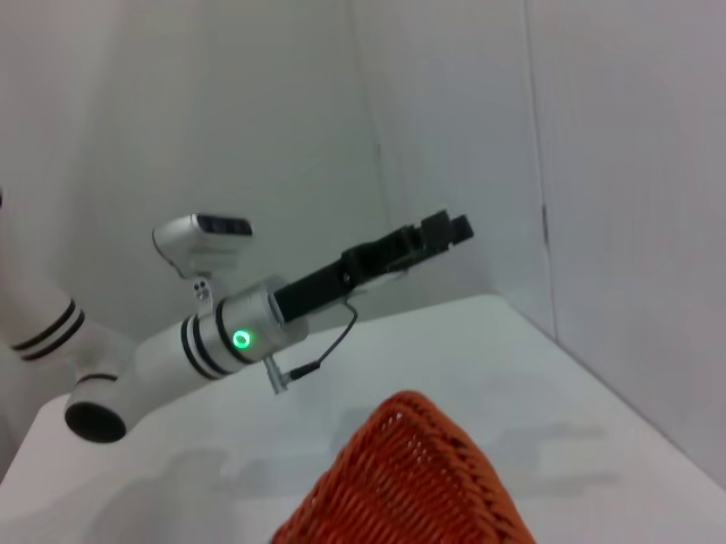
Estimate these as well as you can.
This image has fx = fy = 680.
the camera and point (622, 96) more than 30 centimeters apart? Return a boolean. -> True
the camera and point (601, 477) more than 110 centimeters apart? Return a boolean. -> False
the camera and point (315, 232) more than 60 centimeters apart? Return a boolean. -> True
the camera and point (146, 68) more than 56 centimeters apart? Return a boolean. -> True
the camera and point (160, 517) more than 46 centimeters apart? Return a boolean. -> True
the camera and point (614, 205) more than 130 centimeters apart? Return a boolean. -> False
